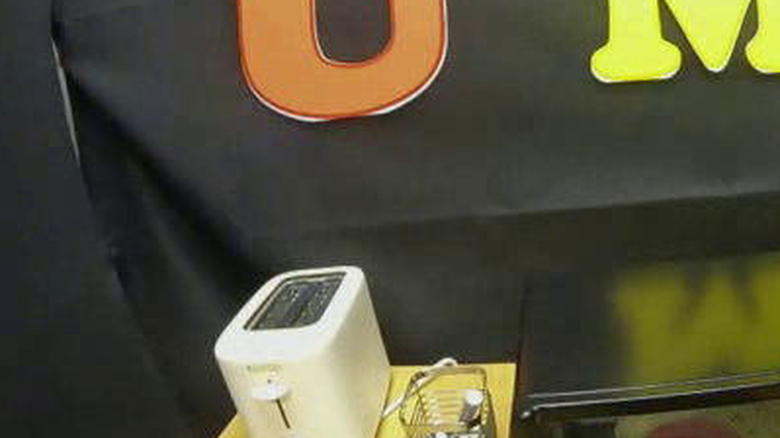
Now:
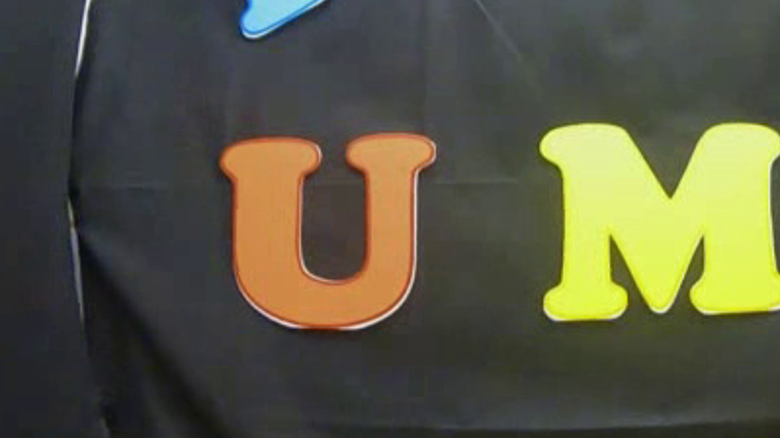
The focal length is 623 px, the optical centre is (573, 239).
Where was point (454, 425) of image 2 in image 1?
[504, 211]
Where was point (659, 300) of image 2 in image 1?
[714, 58]
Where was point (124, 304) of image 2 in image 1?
[125, 133]
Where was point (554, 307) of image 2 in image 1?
[603, 69]
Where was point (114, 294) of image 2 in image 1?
[110, 124]
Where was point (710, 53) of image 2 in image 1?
out of view
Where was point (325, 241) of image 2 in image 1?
[343, 23]
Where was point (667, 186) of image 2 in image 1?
out of view
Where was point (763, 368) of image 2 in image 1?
out of view
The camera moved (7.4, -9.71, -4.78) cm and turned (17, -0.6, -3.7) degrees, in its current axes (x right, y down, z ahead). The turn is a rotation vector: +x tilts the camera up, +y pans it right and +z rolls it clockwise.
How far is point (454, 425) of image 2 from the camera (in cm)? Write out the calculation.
Match in image 1: (504, 211)
Lens distortion: too large to triangulate
Depth: about 75.8 cm
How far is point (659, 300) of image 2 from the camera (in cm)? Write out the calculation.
Match in image 1: (714, 58)
Lens distortion: too large to triangulate
Depth: about 79.3 cm
